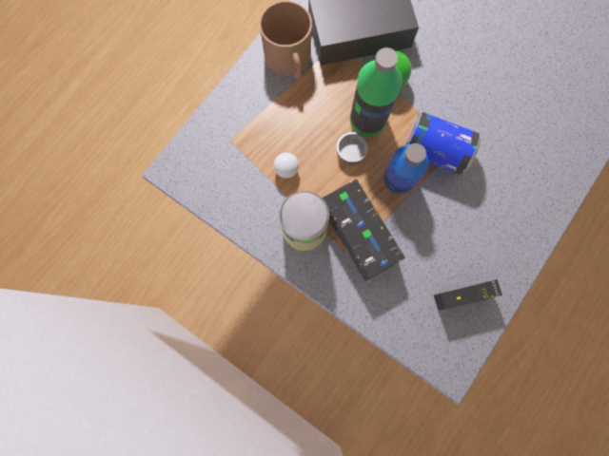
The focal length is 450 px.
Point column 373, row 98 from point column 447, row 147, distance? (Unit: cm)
15.3
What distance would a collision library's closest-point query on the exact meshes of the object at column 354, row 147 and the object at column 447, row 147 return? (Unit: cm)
5.8
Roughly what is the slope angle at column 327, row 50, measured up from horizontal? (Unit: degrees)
90
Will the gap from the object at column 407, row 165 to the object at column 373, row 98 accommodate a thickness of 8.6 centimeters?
no
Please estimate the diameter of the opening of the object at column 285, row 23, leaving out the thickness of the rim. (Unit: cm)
8.3
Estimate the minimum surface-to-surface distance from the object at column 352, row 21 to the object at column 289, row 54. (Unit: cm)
1.0
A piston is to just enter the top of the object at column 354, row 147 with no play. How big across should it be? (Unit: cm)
4.9
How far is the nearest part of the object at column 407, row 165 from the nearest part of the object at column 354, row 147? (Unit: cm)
4.2
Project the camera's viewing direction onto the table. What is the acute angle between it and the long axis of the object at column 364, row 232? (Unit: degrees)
29
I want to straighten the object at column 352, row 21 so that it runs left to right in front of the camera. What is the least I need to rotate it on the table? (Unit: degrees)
12
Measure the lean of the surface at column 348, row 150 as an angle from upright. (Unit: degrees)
90
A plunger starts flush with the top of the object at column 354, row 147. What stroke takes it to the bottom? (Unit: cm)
1.7
